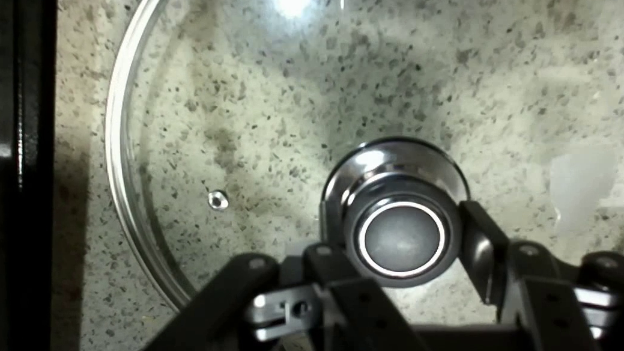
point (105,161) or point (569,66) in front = point (569,66)
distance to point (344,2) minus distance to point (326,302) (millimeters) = 96
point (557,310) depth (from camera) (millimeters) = 90
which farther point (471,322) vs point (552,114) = point (471,322)
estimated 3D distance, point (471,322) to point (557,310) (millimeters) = 171
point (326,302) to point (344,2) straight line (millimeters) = 144
